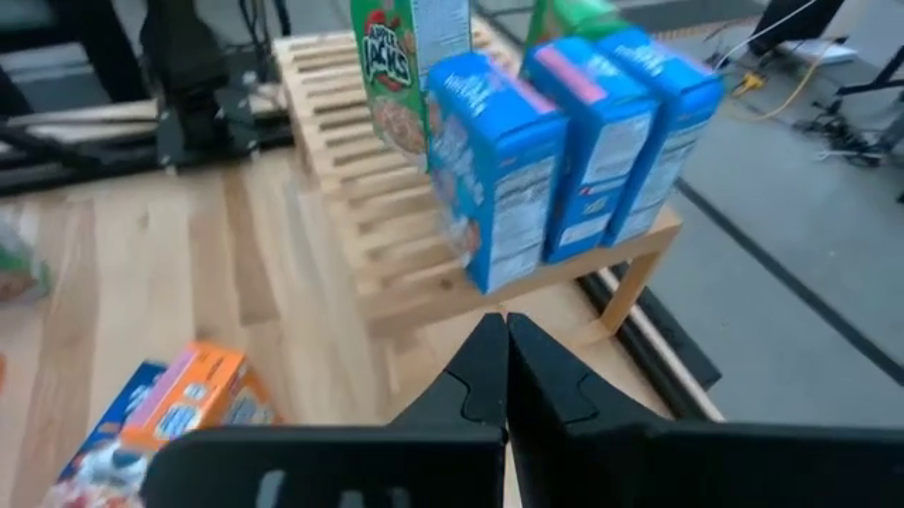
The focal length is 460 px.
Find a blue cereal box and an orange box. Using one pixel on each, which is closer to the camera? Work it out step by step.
Blue cereal box: at (497, 140), depth ≈ 20.6 cm
Orange box: at (208, 394), depth ≈ 28.8 cm
Compare the depths: 20.6 < 28.8
Closer: blue cereal box
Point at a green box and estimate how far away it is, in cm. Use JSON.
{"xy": [413, 33], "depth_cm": 24.6}
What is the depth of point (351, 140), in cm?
40.1
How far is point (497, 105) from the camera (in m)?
0.216
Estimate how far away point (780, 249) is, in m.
1.795
